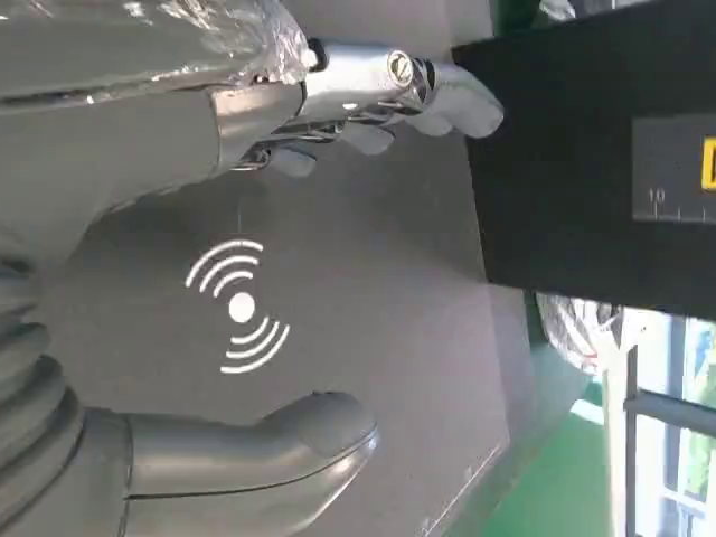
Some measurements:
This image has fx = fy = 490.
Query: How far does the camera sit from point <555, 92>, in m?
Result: 0.246 meters from the camera.
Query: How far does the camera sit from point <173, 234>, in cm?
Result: It's about 17.6 centimeters away.
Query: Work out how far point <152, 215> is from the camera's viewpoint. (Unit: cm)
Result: The depth is 16.9 centimeters.
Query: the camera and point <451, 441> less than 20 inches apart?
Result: yes
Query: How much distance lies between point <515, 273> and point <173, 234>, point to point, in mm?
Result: I'd say 216 millimeters.
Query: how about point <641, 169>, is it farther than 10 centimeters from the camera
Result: yes
